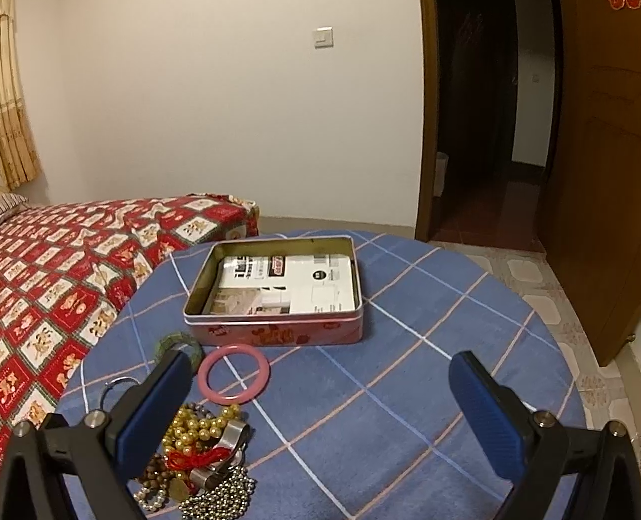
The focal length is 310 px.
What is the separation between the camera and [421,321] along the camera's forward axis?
33.9 centimetres

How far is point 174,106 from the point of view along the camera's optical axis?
1.410m

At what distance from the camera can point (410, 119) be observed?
4.054 ft

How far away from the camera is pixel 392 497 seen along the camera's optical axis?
181 millimetres

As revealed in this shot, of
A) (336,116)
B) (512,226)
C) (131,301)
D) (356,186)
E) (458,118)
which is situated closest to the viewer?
(131,301)

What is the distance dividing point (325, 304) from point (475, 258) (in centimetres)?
132.3

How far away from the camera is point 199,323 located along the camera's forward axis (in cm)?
31.1

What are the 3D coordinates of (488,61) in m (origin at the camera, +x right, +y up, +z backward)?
(1.512, 1.800, -2.039)

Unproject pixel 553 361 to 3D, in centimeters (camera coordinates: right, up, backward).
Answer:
(25.3, -10.8, -24.9)

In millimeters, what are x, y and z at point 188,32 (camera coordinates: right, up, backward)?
(-676, 1181, -1158)

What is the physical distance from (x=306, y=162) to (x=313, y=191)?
15.9 centimetres

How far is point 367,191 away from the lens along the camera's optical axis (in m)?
1.491

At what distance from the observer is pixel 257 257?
442 mm

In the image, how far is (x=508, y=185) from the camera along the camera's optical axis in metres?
2.315

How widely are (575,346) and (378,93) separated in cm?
136.2

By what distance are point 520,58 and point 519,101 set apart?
0.437m

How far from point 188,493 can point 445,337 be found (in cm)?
30.1

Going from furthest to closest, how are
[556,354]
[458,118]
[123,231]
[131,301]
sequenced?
[458,118] → [123,231] → [131,301] → [556,354]

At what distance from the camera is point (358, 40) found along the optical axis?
42.59 inches

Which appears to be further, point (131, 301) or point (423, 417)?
point (131, 301)

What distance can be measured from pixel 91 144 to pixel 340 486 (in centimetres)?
241.3

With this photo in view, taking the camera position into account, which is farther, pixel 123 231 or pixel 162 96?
pixel 162 96
